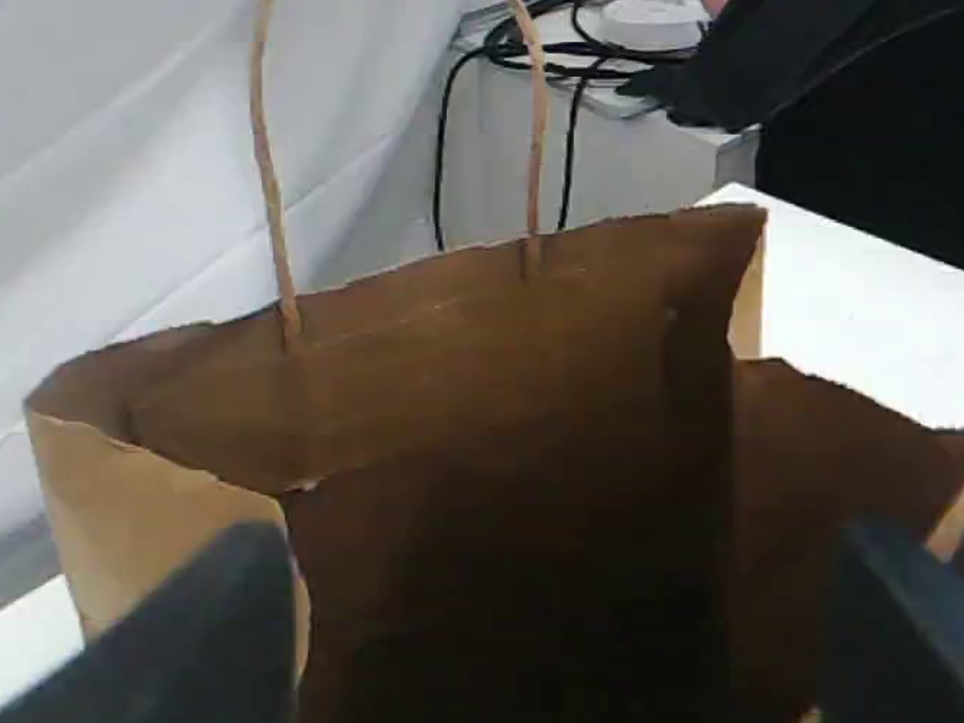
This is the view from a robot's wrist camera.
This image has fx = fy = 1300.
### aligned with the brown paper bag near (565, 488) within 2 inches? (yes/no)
No.

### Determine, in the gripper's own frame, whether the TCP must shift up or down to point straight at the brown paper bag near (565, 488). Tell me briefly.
You'd move down.

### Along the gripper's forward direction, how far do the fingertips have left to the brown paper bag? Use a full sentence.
In the gripper's forward direction, the gap from the tips to the brown paper bag measures 11.4 inches.

